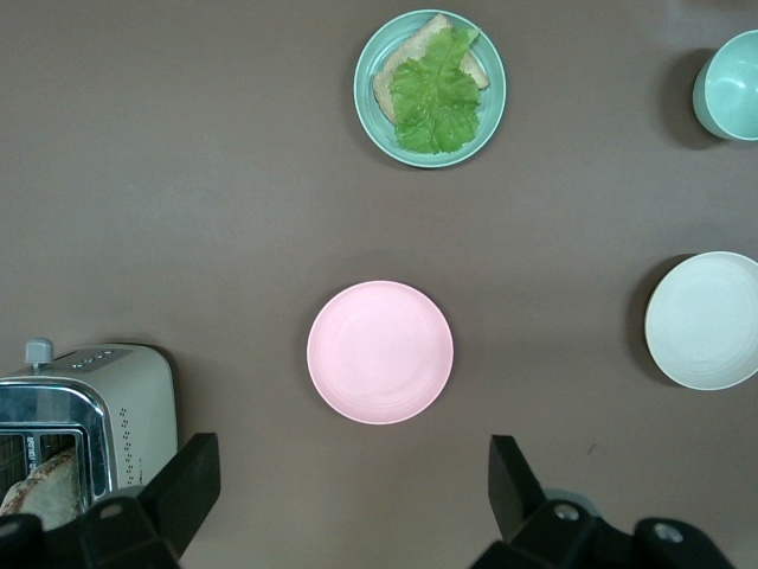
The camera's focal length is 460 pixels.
| the pink plate seen at (380, 340) width (real) | 0.200 metres |
| the toaster depth from viewpoint | 0.460 metres |
| range the pink plate seen at (380, 340) to the blue plate seen at (391, 36) | 0.405 metres |
